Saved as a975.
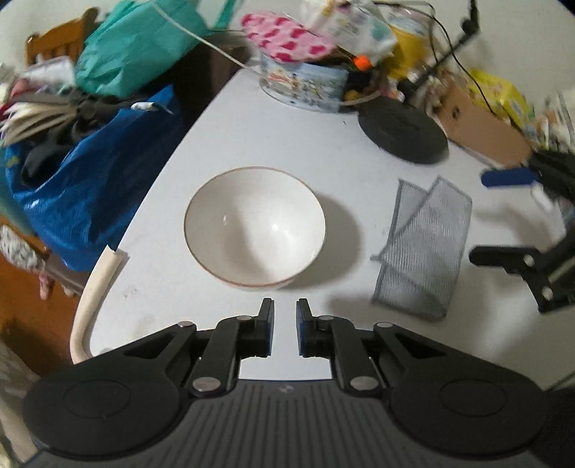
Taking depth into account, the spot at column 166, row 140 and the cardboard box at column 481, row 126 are fifty-nine centimetres apart.
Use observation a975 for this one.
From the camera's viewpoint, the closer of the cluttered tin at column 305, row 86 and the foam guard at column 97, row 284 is the foam guard.
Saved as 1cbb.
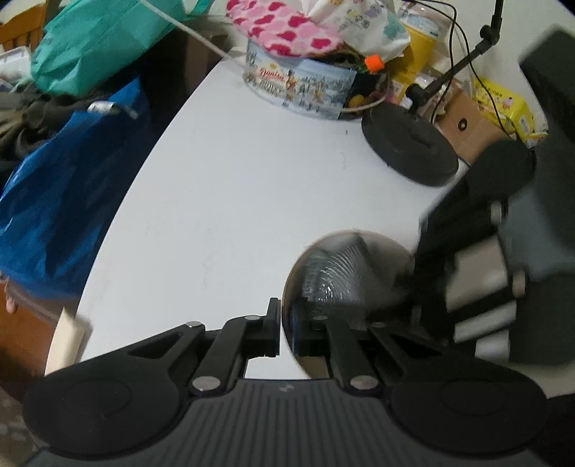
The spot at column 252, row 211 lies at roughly twenty-five centimetres from the camera.
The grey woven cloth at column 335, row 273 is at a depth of fifteen centimetres.
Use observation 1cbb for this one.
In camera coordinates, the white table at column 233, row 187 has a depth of twenty-six centimetres.
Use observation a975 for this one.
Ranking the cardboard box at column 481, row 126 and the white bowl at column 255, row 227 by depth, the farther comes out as the cardboard box.
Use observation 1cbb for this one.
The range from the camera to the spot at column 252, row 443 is four centimetres.
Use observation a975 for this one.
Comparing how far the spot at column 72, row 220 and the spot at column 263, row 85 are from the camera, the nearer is the spot at column 72, row 220.
